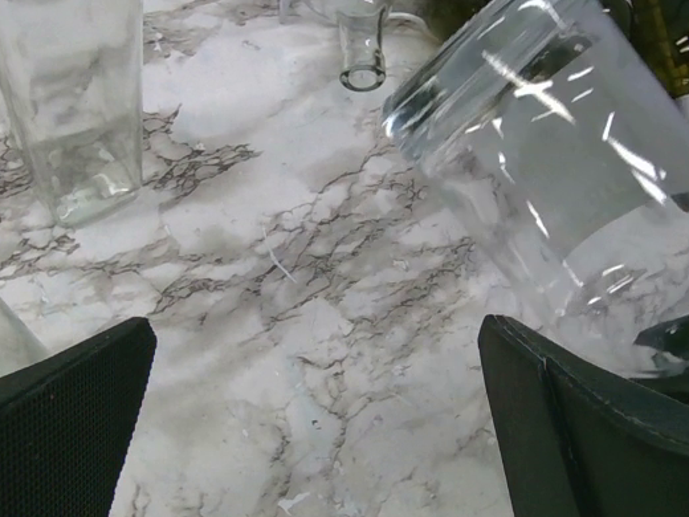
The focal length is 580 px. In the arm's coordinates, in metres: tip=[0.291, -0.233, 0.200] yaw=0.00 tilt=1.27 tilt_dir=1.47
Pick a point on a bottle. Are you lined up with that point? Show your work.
Bottle: pixel (675, 33)
Going straight down, the gripper lands at: (221, 412)
Offset right in the picture ≈ 0.320 m
Offset up in the picture ≈ 0.288 m
Picture right, in the arm's axes = (cos(yaw), sin(yaw)) = (cos(0.00), sin(0.00)) = (1.000, 0.000)
Picture up, in the arm's axes = (-sin(yaw), cos(yaw)) = (0.000, 1.000)
Move = offset right * picture right + offset up * picture up = 0.320 * (1.000, 0.000) + 0.288 * (0.000, 1.000) = (0.320, 0.288) m
Goal = tip + move = (0.291, -0.233) + (0.320, 0.288) = (0.611, 0.055) m
Distance to move = sqrt(0.320^2 + 0.288^2) = 0.431 m
Lined up (within 0.02 m)? 0.431 >= 0.02, so no
